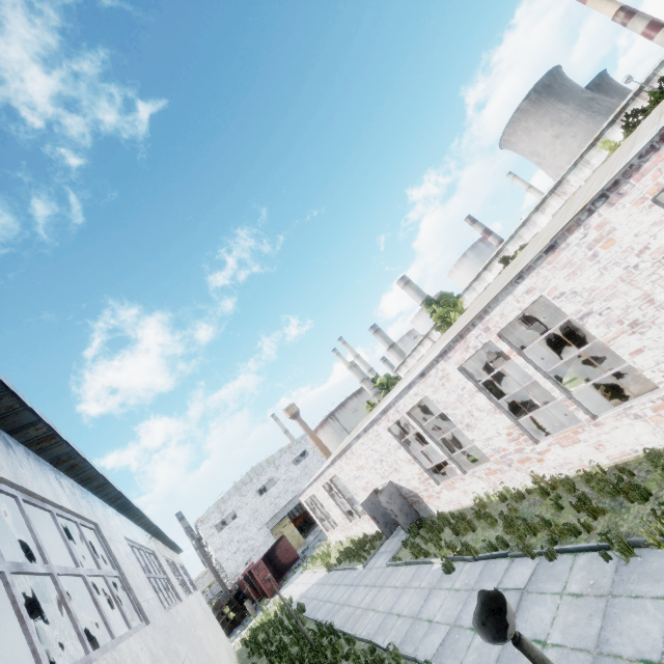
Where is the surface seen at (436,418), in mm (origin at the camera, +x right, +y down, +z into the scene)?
(5540, 4603, 17641)

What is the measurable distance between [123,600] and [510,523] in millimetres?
9649

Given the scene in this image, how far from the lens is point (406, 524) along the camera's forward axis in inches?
632

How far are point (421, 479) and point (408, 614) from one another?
18.1 feet

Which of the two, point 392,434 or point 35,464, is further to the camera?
point 392,434

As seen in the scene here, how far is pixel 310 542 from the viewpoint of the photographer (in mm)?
41656

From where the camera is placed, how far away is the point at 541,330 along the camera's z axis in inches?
1224

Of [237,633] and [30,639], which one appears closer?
[30,639]

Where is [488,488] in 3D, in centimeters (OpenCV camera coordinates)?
(578, 578, 1229)

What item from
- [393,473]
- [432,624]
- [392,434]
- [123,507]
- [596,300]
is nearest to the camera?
[596,300]

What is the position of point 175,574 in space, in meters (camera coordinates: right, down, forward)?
(-7.93, 12.30, 16.86)

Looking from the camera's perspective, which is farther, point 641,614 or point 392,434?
point 392,434

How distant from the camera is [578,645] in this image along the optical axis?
17.9 feet

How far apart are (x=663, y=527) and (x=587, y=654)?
2.61 meters

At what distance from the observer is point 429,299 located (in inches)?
1231

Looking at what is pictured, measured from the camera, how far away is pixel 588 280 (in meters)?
7.27

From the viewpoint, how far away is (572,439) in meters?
9.14

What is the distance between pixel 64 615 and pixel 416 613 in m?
9.98

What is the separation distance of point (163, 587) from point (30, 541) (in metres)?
9.14

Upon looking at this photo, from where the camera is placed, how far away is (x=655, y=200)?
611 cm

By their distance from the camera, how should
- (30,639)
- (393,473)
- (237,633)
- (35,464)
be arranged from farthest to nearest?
(237,633)
(393,473)
(35,464)
(30,639)

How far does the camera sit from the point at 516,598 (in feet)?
23.9

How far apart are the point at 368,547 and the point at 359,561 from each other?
0.89 metres
